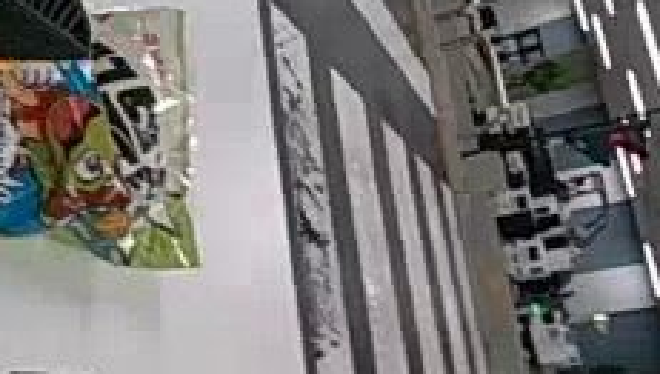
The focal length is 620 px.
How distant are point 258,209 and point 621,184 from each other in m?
14.955

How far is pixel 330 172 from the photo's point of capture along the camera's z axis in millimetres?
3122

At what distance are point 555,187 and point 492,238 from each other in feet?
9.328

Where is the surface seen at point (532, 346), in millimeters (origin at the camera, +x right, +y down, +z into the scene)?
(2848, 2259, 8685)

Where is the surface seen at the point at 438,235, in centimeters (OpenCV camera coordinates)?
(92.7, 42.1, 534.5)

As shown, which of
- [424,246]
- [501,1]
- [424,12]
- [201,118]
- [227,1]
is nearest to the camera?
[201,118]

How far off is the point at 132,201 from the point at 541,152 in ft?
33.660

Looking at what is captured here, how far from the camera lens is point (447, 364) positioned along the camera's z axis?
4.500 meters

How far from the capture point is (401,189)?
14.626 feet

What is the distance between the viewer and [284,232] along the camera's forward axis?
61.3 cm

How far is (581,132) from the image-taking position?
20.403 feet

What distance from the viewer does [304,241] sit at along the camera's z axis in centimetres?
260.2

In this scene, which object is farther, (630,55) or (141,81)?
(630,55)

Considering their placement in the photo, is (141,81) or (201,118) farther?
(201,118)

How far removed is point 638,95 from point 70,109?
10484 millimetres

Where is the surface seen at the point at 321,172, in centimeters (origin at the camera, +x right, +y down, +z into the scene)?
(-4.4, -6.7, 300.3)

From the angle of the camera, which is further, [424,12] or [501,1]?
[501,1]

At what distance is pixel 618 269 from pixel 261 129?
14623mm

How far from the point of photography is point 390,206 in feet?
13.301

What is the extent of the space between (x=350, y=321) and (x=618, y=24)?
8629 mm

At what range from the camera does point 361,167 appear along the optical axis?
11.998 feet

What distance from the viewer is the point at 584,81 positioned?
12.711m

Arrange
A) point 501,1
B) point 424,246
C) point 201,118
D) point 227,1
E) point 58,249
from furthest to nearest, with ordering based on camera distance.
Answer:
point 501,1 → point 424,246 → point 227,1 → point 201,118 → point 58,249
